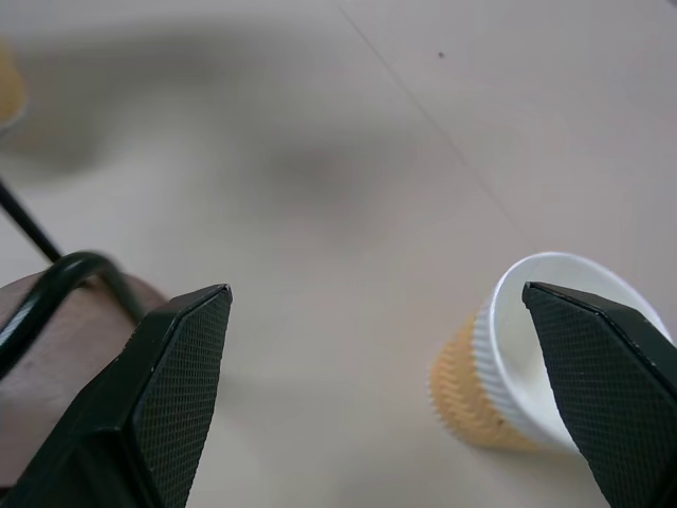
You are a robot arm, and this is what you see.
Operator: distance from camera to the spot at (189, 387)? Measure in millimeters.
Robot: 74 millimeters or so.
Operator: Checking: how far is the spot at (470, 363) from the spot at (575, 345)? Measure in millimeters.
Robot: Just about 94 millimeters.
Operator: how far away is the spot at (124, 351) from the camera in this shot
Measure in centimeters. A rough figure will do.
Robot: Estimated at 7 centimeters.
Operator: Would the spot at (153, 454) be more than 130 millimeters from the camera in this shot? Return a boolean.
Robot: False
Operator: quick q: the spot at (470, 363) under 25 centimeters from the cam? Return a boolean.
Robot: True
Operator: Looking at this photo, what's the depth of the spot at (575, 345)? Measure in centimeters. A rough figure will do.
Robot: Close to 8 centimeters.
